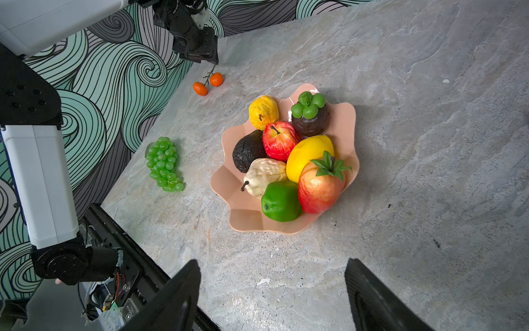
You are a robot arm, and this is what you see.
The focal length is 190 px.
Operator: When the red apple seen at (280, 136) is moved to the fruit bowl seen at (248, 219), is the motion up or down in the image?
Robot: down
Operator: Are the fingers to the left of the fruit bowl seen at (248, 219)? True or false?
Robot: False
Operator: Looking at this shot, is the red apple on the left side of the fingertips? True or false?
Robot: False
